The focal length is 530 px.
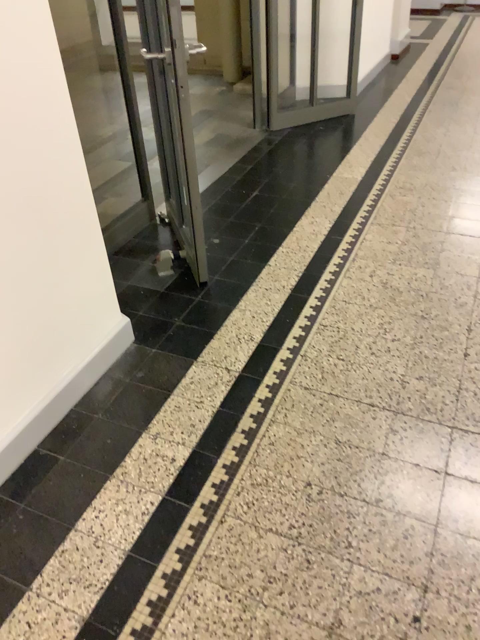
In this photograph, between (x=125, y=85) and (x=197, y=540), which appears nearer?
(x=197, y=540)

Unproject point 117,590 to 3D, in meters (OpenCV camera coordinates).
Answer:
(-0.34, 0.77, 1.47)

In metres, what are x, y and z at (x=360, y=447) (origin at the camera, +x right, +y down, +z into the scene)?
(0.41, 0.46, 1.82)

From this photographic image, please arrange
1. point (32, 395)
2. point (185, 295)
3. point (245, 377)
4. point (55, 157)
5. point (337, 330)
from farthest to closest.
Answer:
point (185, 295) → point (337, 330) → point (245, 377) → point (32, 395) → point (55, 157)

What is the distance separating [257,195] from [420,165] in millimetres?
1207

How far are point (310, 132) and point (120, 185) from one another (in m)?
1.71

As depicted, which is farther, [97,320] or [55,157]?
[97,320]

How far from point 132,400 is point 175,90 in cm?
125

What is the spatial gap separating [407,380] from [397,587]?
82 centimetres

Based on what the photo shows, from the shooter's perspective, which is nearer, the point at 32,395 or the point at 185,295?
the point at 32,395

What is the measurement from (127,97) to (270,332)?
1.52m

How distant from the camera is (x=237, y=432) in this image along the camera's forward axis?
1.91 meters

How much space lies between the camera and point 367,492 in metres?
1.67

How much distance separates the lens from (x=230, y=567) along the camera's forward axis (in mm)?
1510

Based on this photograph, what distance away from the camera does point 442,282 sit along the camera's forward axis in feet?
8.40

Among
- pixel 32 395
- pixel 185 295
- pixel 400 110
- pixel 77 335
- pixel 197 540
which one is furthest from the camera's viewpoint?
pixel 400 110

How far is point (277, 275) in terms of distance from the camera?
2.72m

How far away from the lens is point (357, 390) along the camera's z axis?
80.2 inches

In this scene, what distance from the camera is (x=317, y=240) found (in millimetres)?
2992

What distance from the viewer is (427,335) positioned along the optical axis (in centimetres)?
226

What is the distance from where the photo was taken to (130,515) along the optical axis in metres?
1.66

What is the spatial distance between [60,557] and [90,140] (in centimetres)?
386

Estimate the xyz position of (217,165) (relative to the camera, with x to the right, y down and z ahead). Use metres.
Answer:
(-0.16, -1.10, 3.95)
